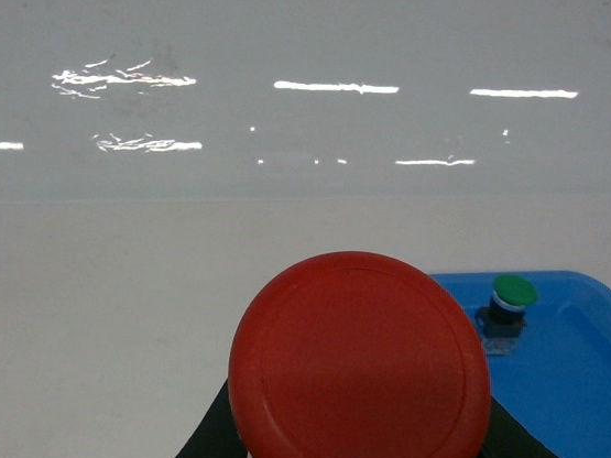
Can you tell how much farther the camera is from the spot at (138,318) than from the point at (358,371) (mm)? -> Approx. 358 millimetres
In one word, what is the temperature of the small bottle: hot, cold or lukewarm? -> Unknown
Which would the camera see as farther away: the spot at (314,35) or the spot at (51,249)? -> The spot at (314,35)
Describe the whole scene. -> A large round red object fills the lower middle of the view, with dark parts showing on either side of it. Behind it, a blue tray holding a small green-topped container rests on a pale surface. Further back is a grey, glossy wall or panel with bright streaks of reflected light.
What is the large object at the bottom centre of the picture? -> It is a round, red, disc-like object seen very close to the camera, possibly a cap or lid.
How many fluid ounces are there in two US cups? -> There are 16 US fluid ounces in two US cups.
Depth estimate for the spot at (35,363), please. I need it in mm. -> Approx. 369 millimetres
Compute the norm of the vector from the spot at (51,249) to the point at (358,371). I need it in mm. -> Approx. 516 millimetres
